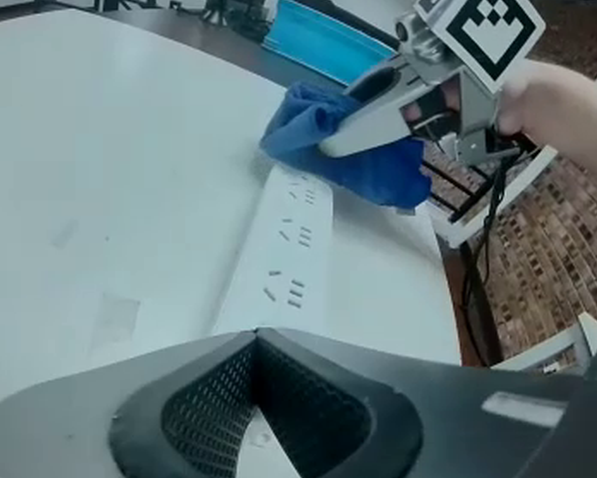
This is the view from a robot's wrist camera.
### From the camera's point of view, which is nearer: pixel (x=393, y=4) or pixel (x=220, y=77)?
Pixel (x=220, y=77)

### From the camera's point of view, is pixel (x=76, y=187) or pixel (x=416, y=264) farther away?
Pixel (x=416, y=264)

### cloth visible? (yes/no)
Yes

